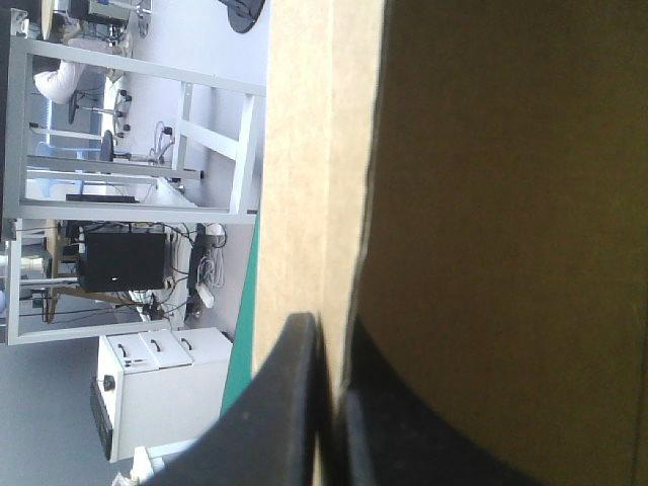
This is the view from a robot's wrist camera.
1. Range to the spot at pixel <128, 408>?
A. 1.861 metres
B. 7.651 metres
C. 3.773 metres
A.
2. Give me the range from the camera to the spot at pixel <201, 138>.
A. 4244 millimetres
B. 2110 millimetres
B.
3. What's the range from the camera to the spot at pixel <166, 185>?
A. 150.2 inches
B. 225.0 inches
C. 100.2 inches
C.
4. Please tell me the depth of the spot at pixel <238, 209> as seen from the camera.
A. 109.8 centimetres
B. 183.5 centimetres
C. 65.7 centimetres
B.
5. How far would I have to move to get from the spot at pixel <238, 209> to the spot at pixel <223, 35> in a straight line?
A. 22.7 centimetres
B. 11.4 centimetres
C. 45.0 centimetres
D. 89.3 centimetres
D.
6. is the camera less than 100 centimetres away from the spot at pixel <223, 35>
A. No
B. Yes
A.
